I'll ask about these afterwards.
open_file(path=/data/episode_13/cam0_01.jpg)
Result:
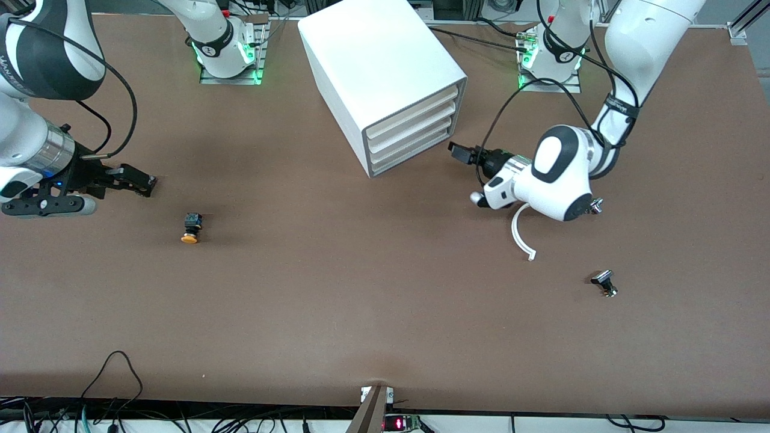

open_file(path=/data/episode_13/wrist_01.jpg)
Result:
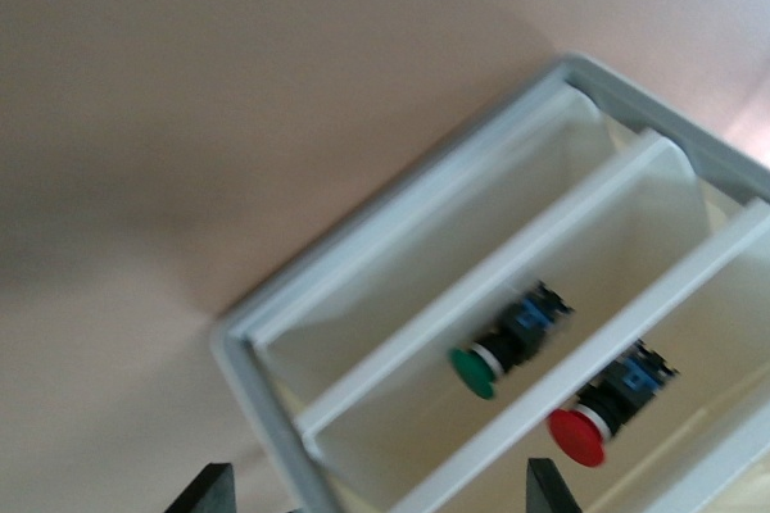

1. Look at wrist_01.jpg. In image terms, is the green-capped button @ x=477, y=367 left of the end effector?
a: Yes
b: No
b
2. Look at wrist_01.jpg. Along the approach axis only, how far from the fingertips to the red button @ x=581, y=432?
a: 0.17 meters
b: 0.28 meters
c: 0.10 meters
c
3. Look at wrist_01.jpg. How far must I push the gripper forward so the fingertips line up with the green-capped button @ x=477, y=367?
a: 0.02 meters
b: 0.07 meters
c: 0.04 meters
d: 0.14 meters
d
